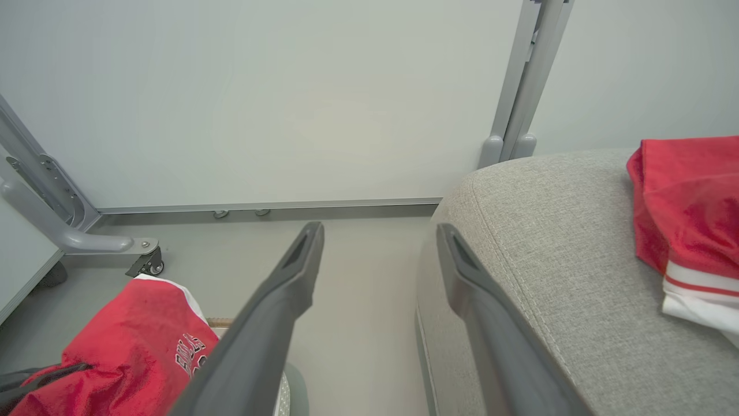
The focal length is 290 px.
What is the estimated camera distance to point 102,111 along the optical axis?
51.8 cm

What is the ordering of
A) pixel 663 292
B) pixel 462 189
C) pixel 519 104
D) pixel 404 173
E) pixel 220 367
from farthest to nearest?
pixel 404 173 > pixel 519 104 > pixel 462 189 > pixel 663 292 > pixel 220 367

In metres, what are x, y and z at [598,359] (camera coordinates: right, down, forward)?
(0.134, 0.088, 0.159)

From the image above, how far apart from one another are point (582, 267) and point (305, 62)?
47.8cm

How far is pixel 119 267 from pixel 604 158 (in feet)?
3.013

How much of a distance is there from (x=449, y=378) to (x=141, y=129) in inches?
26.60

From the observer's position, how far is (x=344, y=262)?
0.631 m

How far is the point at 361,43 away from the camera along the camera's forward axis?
45.9cm

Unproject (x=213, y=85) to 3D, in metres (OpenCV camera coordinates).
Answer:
(-0.278, -0.218, 0.495)

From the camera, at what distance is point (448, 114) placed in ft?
1.770

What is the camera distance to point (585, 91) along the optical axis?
1.669 ft

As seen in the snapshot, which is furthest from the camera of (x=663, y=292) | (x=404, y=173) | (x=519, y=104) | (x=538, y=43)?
(x=404, y=173)

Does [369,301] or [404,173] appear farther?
[404,173]

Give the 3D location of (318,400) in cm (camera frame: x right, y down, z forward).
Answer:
(-7.9, 30.0, 43.4)

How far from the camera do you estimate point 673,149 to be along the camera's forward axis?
21.5 centimetres

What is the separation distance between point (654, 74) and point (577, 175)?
43.8cm

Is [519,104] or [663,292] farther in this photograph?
[519,104]

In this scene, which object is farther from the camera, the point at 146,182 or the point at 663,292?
the point at 146,182

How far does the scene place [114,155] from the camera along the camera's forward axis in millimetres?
582

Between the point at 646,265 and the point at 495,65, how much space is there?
0.414 m

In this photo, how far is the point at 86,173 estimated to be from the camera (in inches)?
23.87

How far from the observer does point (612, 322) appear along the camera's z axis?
0.168m

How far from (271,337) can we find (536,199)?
263 millimetres
